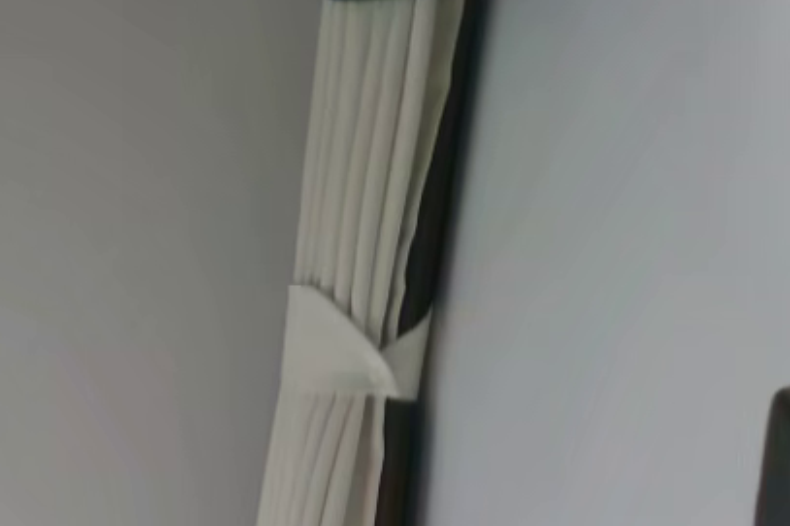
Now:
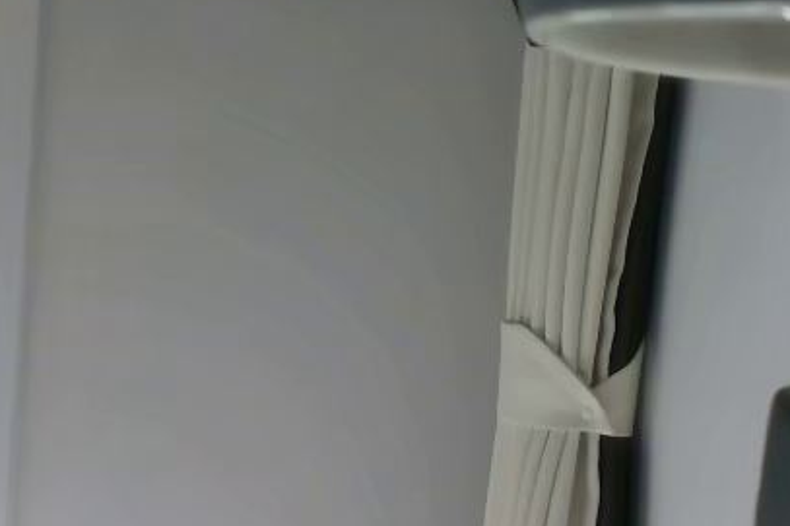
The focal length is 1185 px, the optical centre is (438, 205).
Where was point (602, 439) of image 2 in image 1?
[388, 402]
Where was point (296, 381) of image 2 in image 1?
[62, 347]
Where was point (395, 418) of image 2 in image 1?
[169, 387]
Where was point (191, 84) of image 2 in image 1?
out of view
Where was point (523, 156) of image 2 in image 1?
[317, 115]
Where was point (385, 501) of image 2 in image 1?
[155, 475]
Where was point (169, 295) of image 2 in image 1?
out of view
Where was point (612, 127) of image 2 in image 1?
[410, 86]
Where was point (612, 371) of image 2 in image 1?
[400, 333]
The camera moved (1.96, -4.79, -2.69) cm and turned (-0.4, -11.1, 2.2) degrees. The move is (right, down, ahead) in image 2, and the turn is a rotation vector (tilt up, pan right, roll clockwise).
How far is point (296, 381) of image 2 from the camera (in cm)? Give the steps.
In image 1: (62, 347)
Lens distortion: small
Corrected for the turn = (62, 347) rotated by (0.4, 11.1, -2.2) degrees = (308, 342)
Shift in y = 342 − 381 = -39 px
Pixels from centre = 342 − 205 = 137 px
Depth = (focal length × move down − pixels from centre × move ahead) / shift = (1185 × (-4.79) − 137 × (-2.69)) / (-39) = (-5676.15 − (-368.53)) / (-39) = -5307.62 / (-39) = 136.1 cm
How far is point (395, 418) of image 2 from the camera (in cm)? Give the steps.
In image 1: (169, 387)
Lens distortion: small
Corrected for the turn = (169, 387) rotated by (0.4, 11.1, -2.2) degrees = (410, 380)
Shift in y = 380 − 418 = -38 px
Pixels from centre = 380 − 205 = 175 px
Depth = (focal length × move down − pixels from centre × move ahead) / shift = (1185 × (-4.79) − 175 × (-2.69)) / (-38) = (-5676.15 − (-470.75)) / (-38) = -5205.4 / (-38) = 137.0 cm
